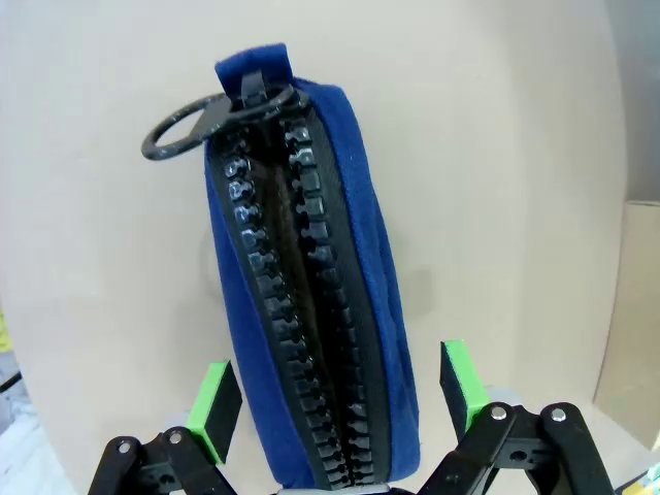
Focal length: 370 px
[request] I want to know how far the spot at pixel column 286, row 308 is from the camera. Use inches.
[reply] The camera sees the spot at pixel column 286, row 308 at a depth of 4.8 inches.
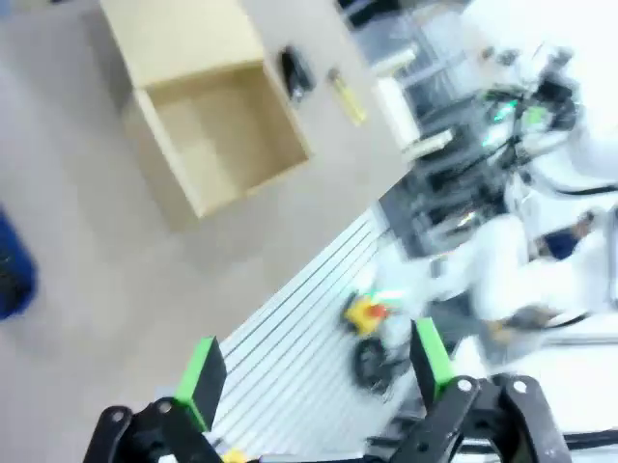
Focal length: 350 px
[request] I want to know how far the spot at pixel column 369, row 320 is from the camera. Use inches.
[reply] The camera sees the spot at pixel column 369, row 320 at a depth of 33.0 inches.
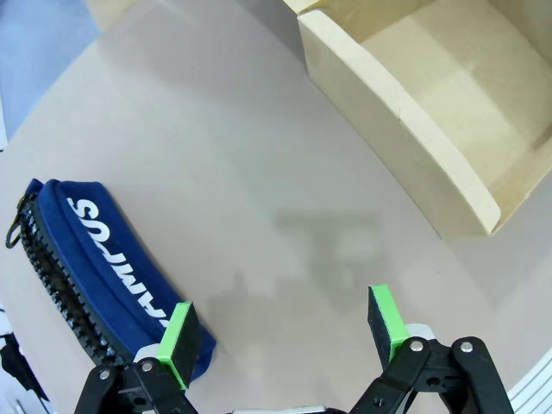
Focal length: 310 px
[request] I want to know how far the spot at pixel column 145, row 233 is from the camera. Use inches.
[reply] The camera sees the spot at pixel column 145, row 233 at a depth of 10.7 inches.
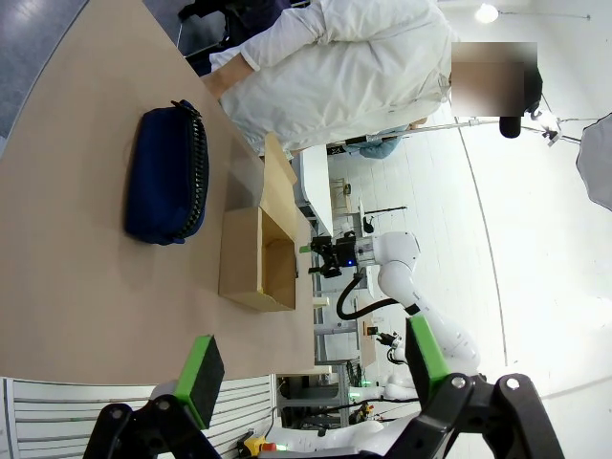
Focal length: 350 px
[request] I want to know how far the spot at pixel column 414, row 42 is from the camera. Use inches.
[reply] The camera sees the spot at pixel column 414, row 42 at a depth of 28.7 inches.
